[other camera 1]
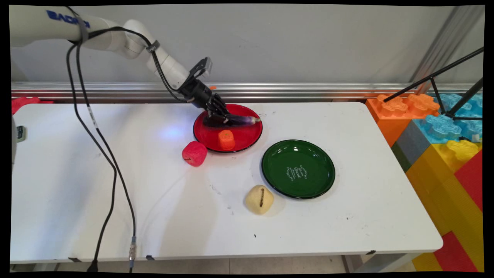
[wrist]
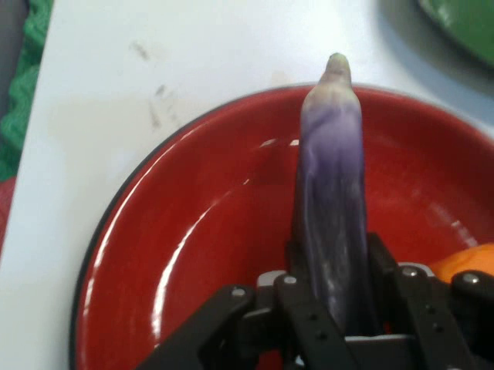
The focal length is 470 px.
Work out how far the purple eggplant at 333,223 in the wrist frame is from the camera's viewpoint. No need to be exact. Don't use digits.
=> One hundred sixty-seven millimetres
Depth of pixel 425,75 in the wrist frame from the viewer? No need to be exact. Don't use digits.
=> Three hundred twenty-three millimetres
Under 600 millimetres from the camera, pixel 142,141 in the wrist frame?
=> Yes
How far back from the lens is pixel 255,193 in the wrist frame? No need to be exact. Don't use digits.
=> Two hundred sixty-seven millimetres
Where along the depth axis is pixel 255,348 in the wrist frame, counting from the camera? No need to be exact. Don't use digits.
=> One hundred thirty-three millimetres
